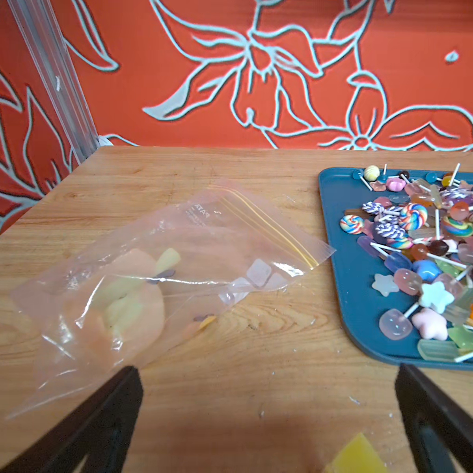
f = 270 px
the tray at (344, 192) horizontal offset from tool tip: right: 0.10 metres
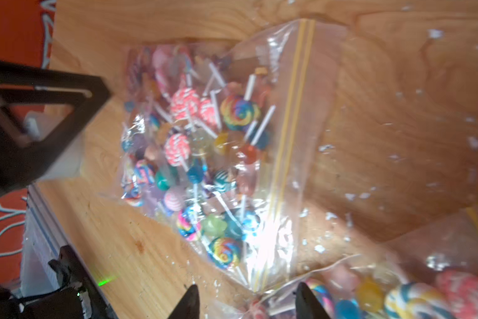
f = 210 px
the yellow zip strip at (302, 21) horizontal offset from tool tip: right: 0.04 metres
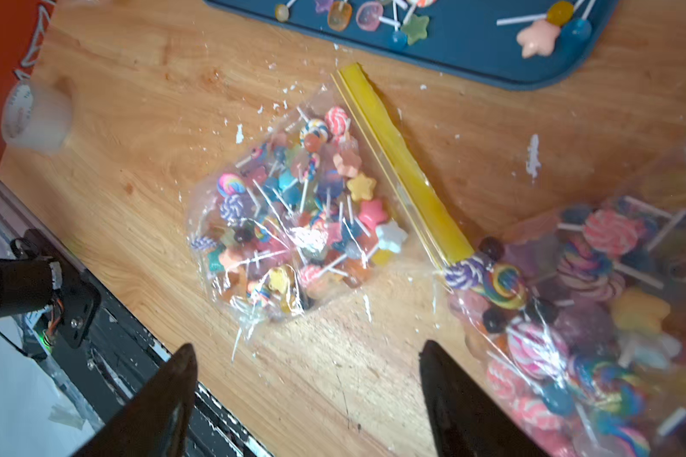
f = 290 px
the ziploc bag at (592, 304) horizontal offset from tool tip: right: 0.15 metres
